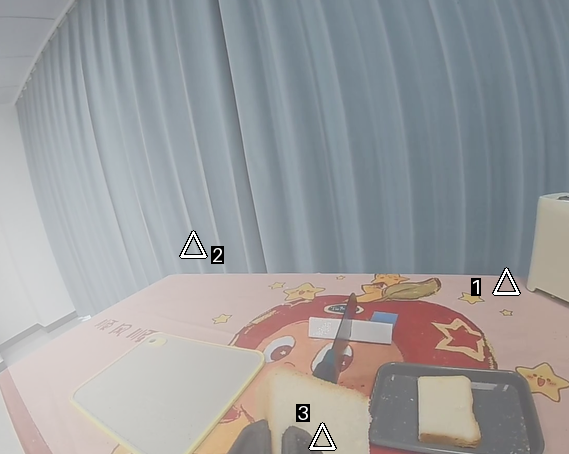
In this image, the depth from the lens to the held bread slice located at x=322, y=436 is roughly 8cm.
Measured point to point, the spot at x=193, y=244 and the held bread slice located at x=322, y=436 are 152cm apart.
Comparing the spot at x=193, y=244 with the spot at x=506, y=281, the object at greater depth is the spot at x=193, y=244.
